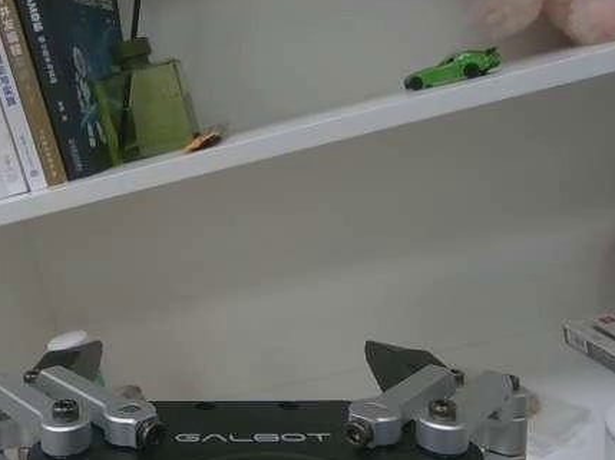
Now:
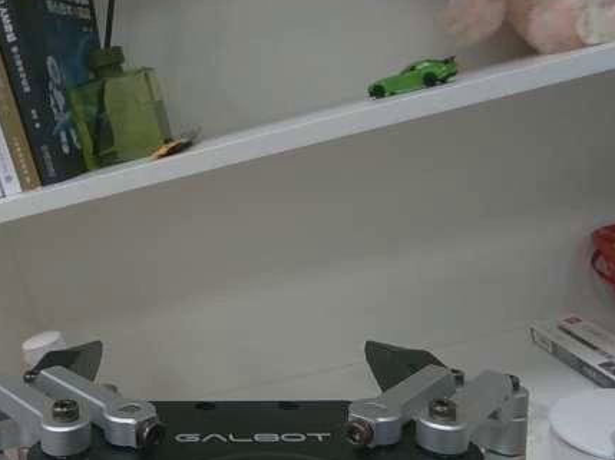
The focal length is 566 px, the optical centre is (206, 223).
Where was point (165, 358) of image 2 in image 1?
[186, 359]
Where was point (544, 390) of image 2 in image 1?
[580, 391]
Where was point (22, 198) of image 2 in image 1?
[47, 193]
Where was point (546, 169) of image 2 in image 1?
[579, 165]
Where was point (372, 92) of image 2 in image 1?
[408, 84]
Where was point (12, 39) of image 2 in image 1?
[39, 28]
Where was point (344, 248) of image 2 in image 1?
[371, 246]
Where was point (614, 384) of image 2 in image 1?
out of view
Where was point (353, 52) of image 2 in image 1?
[382, 45]
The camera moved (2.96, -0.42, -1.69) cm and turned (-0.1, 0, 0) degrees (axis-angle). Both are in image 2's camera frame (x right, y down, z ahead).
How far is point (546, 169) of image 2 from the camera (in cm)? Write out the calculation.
Match in image 1: (579, 165)
Lens distortion: small
Corrected for the turn = (579, 165) rotated by (0.1, 0, 0) degrees = (579, 164)
Disparity in x = 579 − 546 = 33 px
Pixels from centre = 579 − 206 = 373 px
Depth = (focal length × move right − pixels from centre × move ahead) ÷ disparity = (566 × 2.96 − 373 × (-1.69)) ÷ 33 = (1675.36 − (-630.37)) ÷ 33 = 2305.73 ÷ 33 = 69.9 cm
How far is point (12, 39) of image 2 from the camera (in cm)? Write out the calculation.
Match in image 1: (39, 28)
Lens distortion: small
Corrected for the turn = (39, 28) rotated by (0.1, 0, 0) degrees = (39, 27)
Disparity in x = 39 − 12 = 27 px
Pixels from centre = 39 − 206 = -167 px
Depth = (focal length × move right − pixels from centre × move ahead) ÷ disparity = (566 × 2.96 − (-167) × (-1.69)) ÷ 27 = (1675.36 − 282.23) ÷ 27 = 1393.13 ÷ 27 = 51.6 cm
